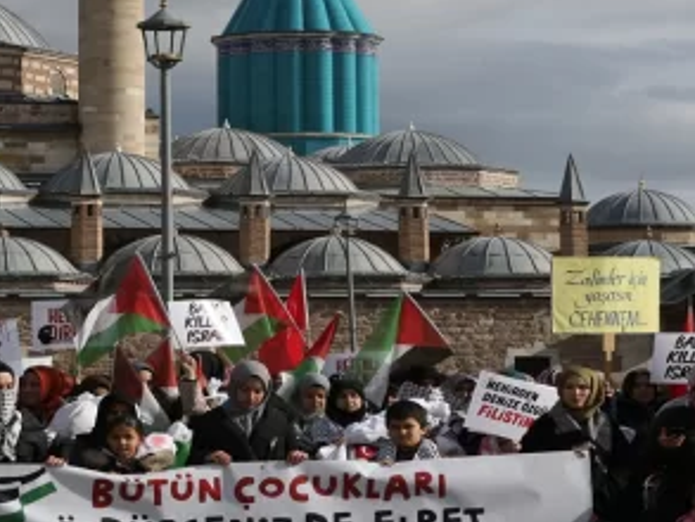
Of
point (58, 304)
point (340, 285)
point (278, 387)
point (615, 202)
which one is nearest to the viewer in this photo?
point (278, 387)

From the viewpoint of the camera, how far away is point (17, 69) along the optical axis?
62.4 m

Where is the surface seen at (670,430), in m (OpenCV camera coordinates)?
(1.42, 0.75, 12.58)

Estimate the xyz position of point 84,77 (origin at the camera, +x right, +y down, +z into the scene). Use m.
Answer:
(-5.02, -3.51, 54.05)

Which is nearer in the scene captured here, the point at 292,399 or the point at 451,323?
the point at 292,399

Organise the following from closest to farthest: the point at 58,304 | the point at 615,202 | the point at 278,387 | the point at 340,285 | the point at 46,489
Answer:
the point at 46,489, the point at 278,387, the point at 58,304, the point at 340,285, the point at 615,202

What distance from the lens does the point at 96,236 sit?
171ft

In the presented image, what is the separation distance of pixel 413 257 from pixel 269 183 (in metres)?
5.00

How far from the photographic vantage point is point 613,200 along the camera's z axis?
67061 millimetres

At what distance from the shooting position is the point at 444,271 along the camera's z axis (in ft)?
172

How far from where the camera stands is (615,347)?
150ft

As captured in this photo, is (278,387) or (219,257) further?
(219,257)

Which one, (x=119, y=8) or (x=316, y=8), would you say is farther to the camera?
(x=316, y=8)

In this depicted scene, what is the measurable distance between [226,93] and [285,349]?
50512 mm

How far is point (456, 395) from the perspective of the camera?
55.3 feet

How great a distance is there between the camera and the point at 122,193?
5472 centimetres

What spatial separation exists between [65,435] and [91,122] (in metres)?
42.3

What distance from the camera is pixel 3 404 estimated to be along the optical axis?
12243 millimetres

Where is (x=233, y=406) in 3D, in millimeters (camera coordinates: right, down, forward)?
(-497, 637, 12399)

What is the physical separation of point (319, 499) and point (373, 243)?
143ft

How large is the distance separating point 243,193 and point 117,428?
137 ft

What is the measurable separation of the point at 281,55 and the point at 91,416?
5496 cm

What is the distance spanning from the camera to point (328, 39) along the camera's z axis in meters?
68.6
